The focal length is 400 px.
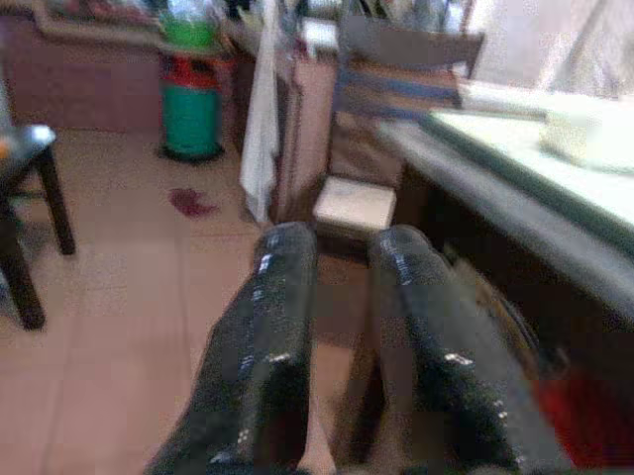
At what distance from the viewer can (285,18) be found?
1.258m

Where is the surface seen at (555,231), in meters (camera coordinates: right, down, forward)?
(0.210, -0.002, 0.352)

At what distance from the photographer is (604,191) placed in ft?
1.159

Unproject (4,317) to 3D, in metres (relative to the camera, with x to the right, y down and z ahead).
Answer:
(-0.829, 0.223, 1.058)

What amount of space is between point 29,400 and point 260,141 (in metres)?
0.967

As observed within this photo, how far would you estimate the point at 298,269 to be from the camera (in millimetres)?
77

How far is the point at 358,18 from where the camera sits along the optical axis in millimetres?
1063

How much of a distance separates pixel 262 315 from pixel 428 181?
0.486 meters

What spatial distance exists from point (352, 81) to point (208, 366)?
1.154 metres

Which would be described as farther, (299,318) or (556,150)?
(556,150)

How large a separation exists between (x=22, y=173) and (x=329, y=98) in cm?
82.0

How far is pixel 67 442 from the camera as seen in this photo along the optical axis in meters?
0.834

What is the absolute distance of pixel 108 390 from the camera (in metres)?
0.921

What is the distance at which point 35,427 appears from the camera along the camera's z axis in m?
0.847

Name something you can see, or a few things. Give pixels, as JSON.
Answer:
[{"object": "chair", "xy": [396, 110]}]

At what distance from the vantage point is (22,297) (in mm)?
968

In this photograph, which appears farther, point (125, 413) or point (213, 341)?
point (125, 413)

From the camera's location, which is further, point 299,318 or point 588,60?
point 588,60
